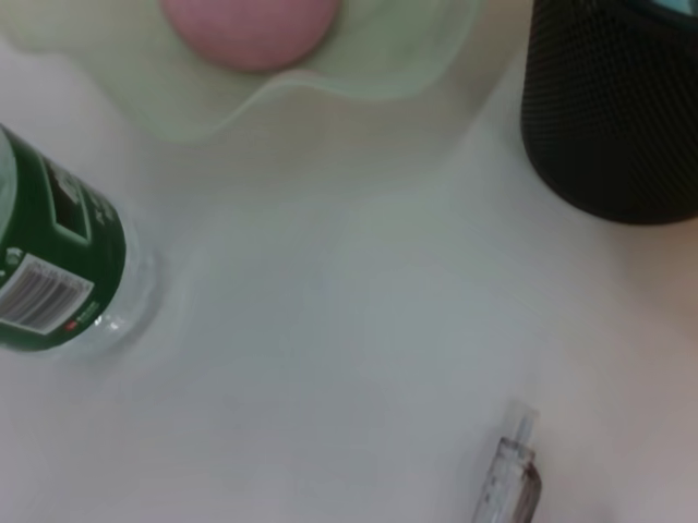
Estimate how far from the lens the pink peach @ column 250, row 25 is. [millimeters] 230
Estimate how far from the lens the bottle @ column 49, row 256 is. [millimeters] 180
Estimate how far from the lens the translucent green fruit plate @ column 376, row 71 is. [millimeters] 251
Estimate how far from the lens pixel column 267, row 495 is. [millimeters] 212
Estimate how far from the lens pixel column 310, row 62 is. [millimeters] 257
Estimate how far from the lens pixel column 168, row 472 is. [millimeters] 220
